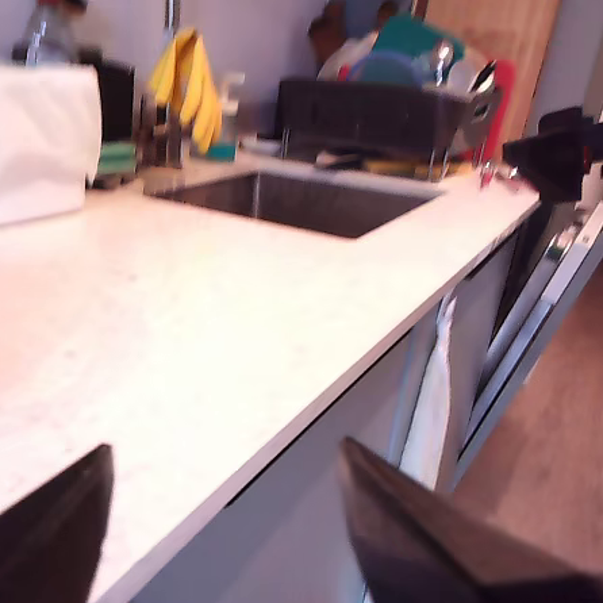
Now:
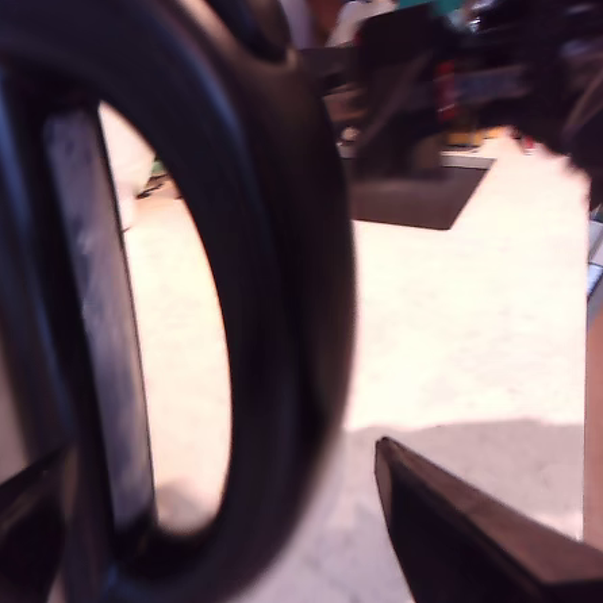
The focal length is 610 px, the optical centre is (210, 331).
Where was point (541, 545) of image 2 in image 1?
on the gripper
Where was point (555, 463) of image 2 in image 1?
[299, 395]
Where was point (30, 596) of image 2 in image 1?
on the gripper
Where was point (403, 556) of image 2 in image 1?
on the gripper
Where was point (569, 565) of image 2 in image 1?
on the gripper
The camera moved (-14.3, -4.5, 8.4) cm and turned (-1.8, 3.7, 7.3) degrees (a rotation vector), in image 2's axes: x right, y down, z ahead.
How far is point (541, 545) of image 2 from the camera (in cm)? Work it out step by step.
In image 1: it moves with the camera, so can't triangulate
Depth ~ 8.6 cm
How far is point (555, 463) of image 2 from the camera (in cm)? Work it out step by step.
In image 1: (299, 395)
Lens distortion: small
With the camera's turn undone = (299, 395) rotated by (1.8, -3.7, -7.3) degrees = (265, 366)
Parallax in x = 265 - 555 = -290 px
Pixels from centre = 265 - 210 = 55 px
Depth = (focal length * move right - pixels from centre * move ahead) / parallax = (610 * (-14.3) - 55 * 8.4) / (-290) = (-8723 - 462) / (-290) = -9185 / (-290) = 31.7 cm
